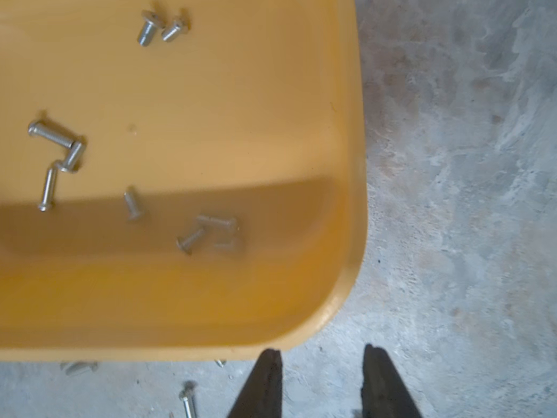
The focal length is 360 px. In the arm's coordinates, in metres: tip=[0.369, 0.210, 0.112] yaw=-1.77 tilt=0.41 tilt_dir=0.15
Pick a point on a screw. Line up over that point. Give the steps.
Screw: pixel (154, 23)
Spot straight below the gripper: (336, 307)
Gap right in the image: about -0.101 m
Gap up in the image: about 0.106 m
Image right, in the arm's axes = (cos(yaw), sin(yaw)) = (cos(-1.77), sin(-1.77)) = (-0.198, -0.980)
Image up, in the arm's axes = (-sin(yaw), cos(yaw)) = (0.980, -0.198)
Move = gap right * image right + gap up * image up = -0.101 * (-0.198, -0.980) + 0.106 * (0.980, -0.198) = (0.124, 0.078) m
Target = tip + move = (0.369, 0.210) + (0.124, 0.078) = (0.493, 0.288) m
Length of the move = sqrt(0.124^2 + 0.078^2) = 0.146 m
Lined up before moving (within 0.02 m)? 0.146 >= 0.02, so no
